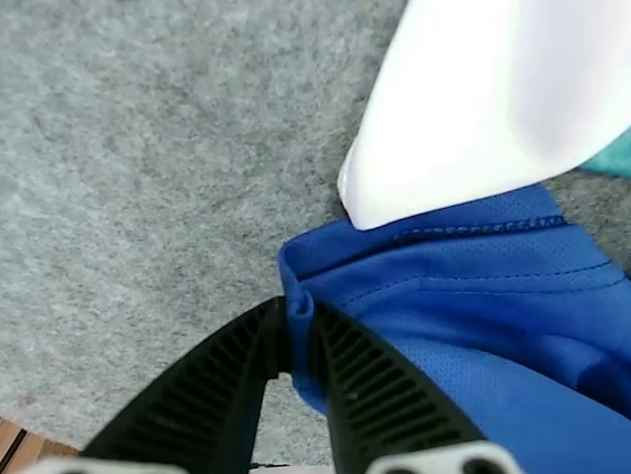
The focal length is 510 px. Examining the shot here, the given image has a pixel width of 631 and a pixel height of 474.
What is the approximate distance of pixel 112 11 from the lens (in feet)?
0.369

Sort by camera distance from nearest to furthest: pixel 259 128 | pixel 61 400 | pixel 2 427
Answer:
pixel 259 128 < pixel 61 400 < pixel 2 427

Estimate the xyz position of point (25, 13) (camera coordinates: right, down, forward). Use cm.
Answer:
(-6.4, -4.9, 11.2)

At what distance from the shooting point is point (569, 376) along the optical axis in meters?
0.159

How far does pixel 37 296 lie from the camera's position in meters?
0.167

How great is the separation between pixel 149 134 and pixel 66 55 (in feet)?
0.083

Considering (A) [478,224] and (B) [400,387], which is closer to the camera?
(B) [400,387]

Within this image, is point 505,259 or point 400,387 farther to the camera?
point 505,259

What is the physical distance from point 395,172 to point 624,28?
0.171ft

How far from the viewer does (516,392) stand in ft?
0.497

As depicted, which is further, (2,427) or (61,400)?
(2,427)

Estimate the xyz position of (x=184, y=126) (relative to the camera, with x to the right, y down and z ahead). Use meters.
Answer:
(-0.034, -0.028, 0.131)

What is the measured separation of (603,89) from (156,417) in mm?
106

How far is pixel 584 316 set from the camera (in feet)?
0.476

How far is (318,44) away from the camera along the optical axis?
119mm

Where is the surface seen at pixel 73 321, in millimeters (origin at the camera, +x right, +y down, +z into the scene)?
(-83, 29, 175)

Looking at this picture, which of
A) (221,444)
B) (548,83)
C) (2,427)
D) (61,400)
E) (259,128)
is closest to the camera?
(221,444)

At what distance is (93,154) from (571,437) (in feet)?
0.545

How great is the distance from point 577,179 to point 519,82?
5.5 cm

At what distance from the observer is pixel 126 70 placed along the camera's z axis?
121 millimetres

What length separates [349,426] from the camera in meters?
0.087

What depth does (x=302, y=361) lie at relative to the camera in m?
0.125

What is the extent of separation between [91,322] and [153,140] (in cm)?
7.8
